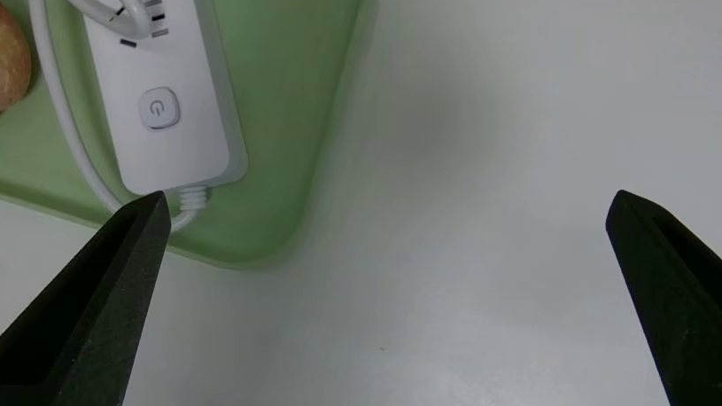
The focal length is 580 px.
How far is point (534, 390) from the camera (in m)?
0.259
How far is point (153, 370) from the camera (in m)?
0.281
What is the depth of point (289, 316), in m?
0.271
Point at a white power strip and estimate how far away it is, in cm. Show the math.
Position in the image: (165, 77)
Edges: (96, 68), (220, 40)
Apparent size = sqrt((220 - 96)**2 + (68 - 40)**2) = 127 px
Physical size ~ 5.3 cm
Distance from the camera = focal length * physical size / apparent size = 580 * 5.3 / 127 = 24.2 cm
